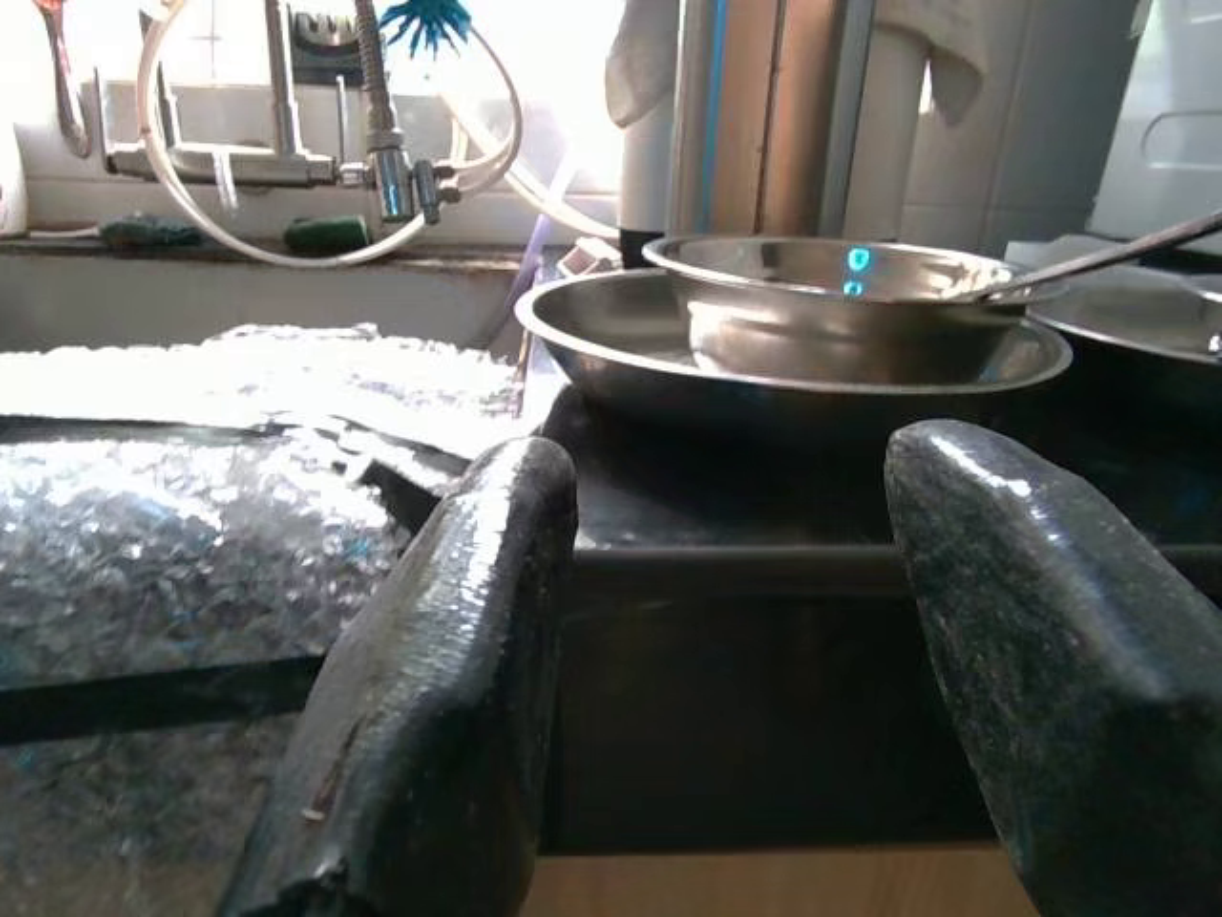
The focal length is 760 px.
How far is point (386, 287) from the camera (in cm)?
62.8
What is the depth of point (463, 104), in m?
0.566
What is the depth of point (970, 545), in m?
0.076
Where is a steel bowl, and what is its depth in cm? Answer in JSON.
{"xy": [825, 310], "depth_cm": 22.9}
